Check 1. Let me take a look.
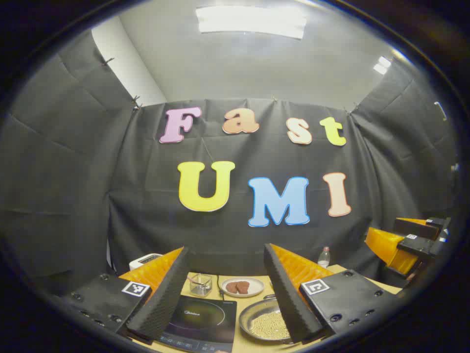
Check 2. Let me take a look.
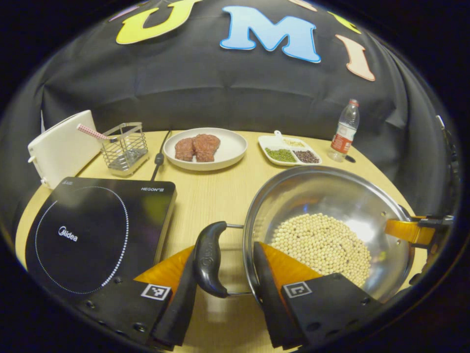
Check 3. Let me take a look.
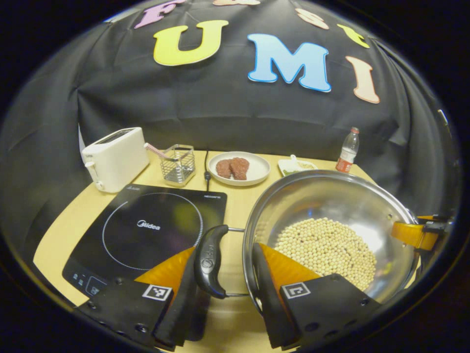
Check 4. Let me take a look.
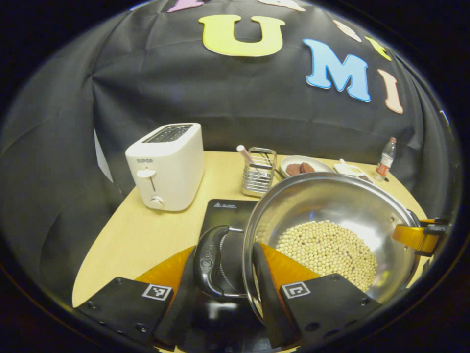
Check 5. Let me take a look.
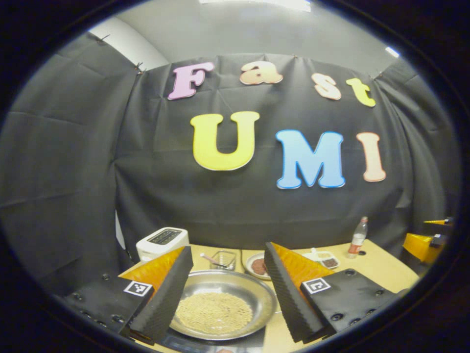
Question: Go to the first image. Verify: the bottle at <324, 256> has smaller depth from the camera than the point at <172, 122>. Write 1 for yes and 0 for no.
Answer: 1

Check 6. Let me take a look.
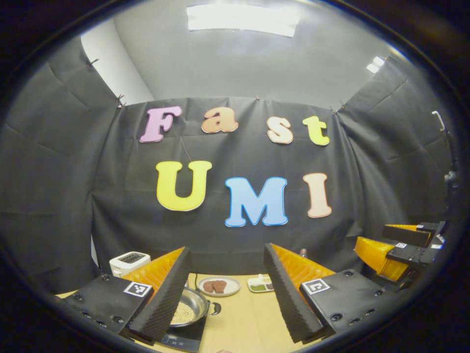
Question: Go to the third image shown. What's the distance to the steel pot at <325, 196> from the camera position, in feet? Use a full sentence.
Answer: The photo places the steel pot at <325, 196> at a depth of 0.8 ft.

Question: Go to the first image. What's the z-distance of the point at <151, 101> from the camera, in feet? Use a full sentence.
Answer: Relative to the camera, the point at <151, 101> sits at a depth of 6.1 ft.

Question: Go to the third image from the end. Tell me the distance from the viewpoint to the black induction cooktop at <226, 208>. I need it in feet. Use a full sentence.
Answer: Relative to the camera, the black induction cooktop at <226, 208> sits at a depth of 1.0 ft.

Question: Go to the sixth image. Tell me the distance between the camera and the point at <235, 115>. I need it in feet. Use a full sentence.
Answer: The camera sees the point at <235, 115> at a depth of 3.6 ft.

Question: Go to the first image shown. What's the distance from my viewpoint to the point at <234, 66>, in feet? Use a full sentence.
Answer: The z-distance from the camera to the point at <234, 66> is 5.7 ft.

